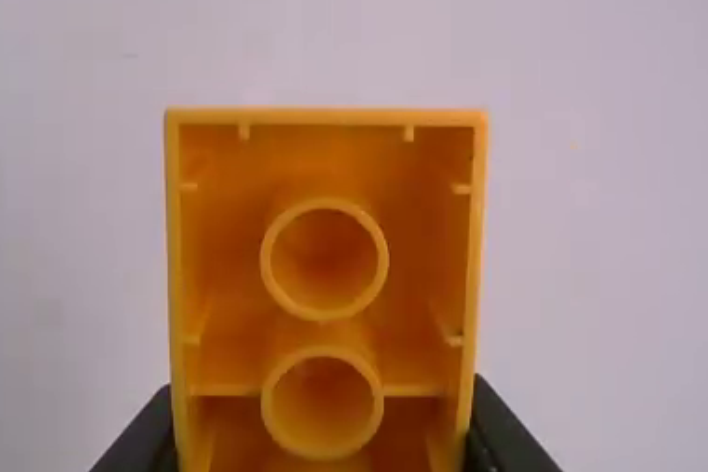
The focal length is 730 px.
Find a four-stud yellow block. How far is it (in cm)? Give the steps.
Location: (325, 224)
Opposite edges: (172, 352), (474, 352)
Size in pixels = 474 - 172 = 302 px
Physical size ≈ 3.1 cm
Depth = focal length * physical size / size in pixels = 730 * 3.1 / 302 = 7.5 cm
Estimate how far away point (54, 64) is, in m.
0.263
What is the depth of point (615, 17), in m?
0.382
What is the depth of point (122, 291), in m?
0.245
